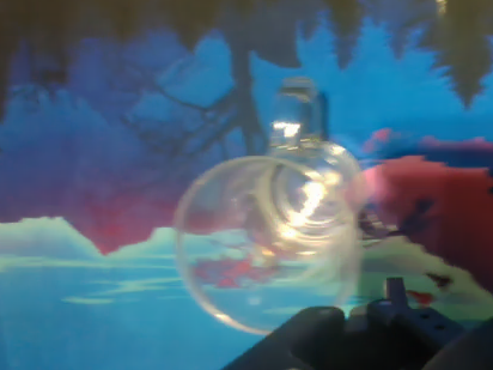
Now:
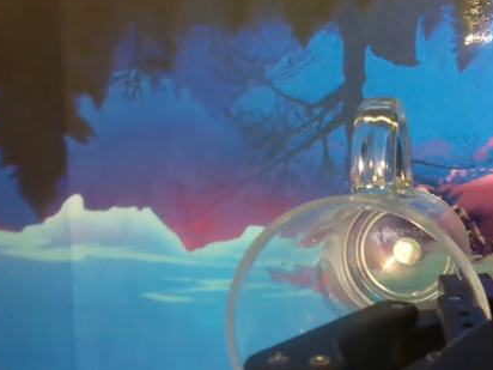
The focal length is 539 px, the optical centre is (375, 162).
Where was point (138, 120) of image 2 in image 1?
[39, 133]
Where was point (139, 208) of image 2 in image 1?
[50, 218]
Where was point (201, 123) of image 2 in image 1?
[101, 133]
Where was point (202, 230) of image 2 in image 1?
[114, 234]
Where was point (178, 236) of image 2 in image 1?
[92, 241]
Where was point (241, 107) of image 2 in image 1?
[137, 115]
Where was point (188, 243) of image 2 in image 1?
[102, 248]
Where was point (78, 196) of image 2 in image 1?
out of view
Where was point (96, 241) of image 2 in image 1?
[12, 250]
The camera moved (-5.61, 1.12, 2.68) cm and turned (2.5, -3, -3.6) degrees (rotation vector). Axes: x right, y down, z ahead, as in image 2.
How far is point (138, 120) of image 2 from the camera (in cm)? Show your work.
Same point in image 1: (39, 133)
Lens distortion: small
With the camera's turn undone = (39, 133) rotated by (-2.5, 3, 3.6) degrees = (79, 138)
Disparity in x = 79 - 138 = -59 px
Pixels from centre = 79 - 375 = -296 px
Depth = (focal length * move right - pixels from centre * move ahead) / disparity = (539 * (-5.61) - (-296) * 2.68) / (-59) = (-3023.79 - (-793.28)) / (-59) = -2230.51 / (-59) = 37.8 cm
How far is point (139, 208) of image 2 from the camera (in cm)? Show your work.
Same point in image 1: (50, 218)
Lens distortion: small
With the camera's turn undone = (50, 218) rotated by (-2.5, 3, 3.6) degrees = (82, 221)
Disparity in x = 82 - 139 = -57 px
Pixels from centre = 82 - 375 = -293 px
Depth = (focal length * move right - pixels from centre * move ahead) / disparity = (539 * (-5.61) - (-293) * 2.68) / (-57) = (-3023.79 - (-785.24)) / (-57) = -2238.55 / (-57) = 39.3 cm
